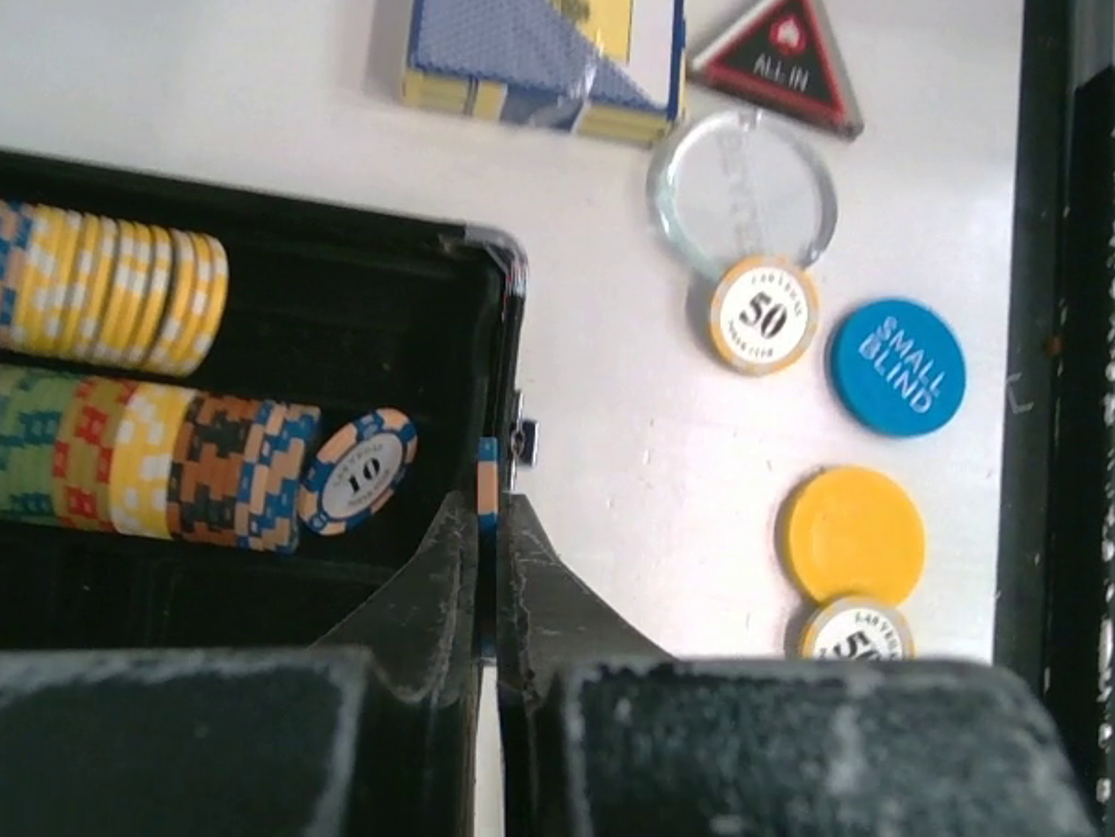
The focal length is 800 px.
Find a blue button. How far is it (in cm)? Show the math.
Position in the image: (899, 365)
Edge pixels: (864, 304), (928, 431)
Size in the image = sqrt((928 - 864)**2 + (431 - 304)**2) = 142 px
Physical size ~ 5.0 cm
Distance from the camera = focal length * physical size / size in the image = 800 * 5.0 / 142 = 28.2 cm
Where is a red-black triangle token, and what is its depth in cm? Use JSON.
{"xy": [778, 58], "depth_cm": 28.8}
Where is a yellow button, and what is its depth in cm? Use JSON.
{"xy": [851, 534], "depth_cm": 26.4}
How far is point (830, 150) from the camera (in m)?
0.29
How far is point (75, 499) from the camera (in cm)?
19.1
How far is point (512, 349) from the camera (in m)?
0.22
